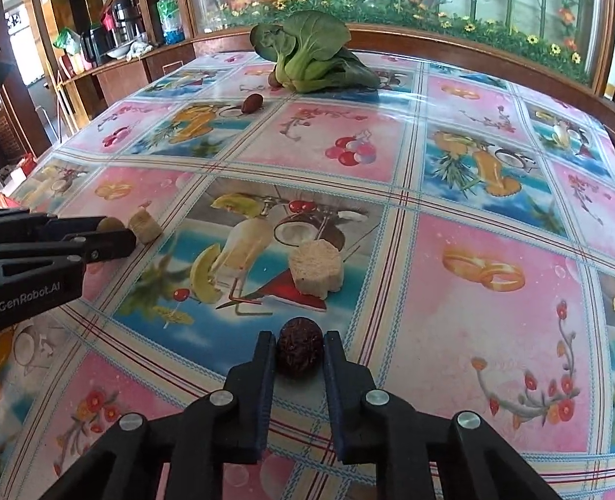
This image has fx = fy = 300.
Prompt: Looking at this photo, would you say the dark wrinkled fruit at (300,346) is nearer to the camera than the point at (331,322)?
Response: yes

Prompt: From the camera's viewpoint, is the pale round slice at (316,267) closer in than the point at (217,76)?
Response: yes

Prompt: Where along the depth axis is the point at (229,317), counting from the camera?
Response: The estimated depth of the point at (229,317) from the camera is 14.1 cm.

